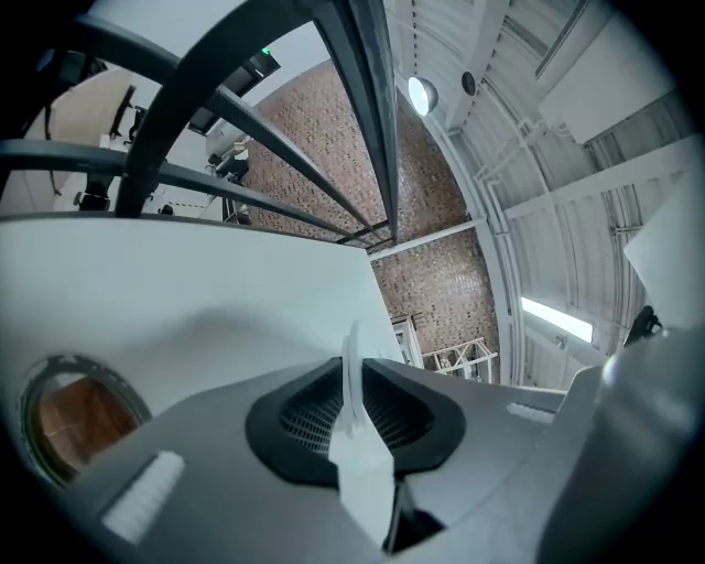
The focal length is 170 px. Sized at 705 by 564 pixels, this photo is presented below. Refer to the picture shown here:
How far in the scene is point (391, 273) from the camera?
2.926m

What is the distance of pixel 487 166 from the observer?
6.041ft

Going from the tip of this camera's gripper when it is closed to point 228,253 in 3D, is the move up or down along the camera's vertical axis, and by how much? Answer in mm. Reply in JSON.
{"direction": "up", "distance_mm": 73}

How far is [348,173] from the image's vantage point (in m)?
2.867

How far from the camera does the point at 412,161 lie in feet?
8.380

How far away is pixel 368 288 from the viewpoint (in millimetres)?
507

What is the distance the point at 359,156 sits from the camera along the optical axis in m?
2.766

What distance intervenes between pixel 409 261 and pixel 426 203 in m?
1.080

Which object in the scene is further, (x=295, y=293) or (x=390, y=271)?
(x=390, y=271)

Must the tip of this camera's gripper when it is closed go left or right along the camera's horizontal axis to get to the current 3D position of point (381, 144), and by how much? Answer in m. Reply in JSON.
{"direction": "right", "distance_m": 0.062}

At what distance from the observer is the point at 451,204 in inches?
98.90

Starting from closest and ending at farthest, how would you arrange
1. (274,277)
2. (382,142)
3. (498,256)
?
(274,277)
(382,142)
(498,256)

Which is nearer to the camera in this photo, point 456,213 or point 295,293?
point 295,293

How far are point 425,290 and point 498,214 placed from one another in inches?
66.88

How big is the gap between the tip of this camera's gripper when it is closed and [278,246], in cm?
14.7

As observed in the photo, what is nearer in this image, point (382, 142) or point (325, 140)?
point (382, 142)

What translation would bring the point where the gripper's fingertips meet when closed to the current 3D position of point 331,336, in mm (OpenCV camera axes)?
(-37, 29, 114)

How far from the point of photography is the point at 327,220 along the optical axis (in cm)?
308.6

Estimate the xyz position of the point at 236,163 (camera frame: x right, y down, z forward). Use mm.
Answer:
(-2910, -2887, 3208)

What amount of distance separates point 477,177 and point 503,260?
1.382 m

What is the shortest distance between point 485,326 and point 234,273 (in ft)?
12.105

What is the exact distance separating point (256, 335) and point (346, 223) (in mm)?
3084

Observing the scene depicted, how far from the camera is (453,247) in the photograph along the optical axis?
2.597 m

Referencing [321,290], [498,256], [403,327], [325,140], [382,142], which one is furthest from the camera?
[325,140]

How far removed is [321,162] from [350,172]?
693 millimetres

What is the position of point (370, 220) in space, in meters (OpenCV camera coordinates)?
(0.341, -1.031, 2.907)

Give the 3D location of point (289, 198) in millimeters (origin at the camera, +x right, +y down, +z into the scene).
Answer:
(-1317, -1666, 3197)
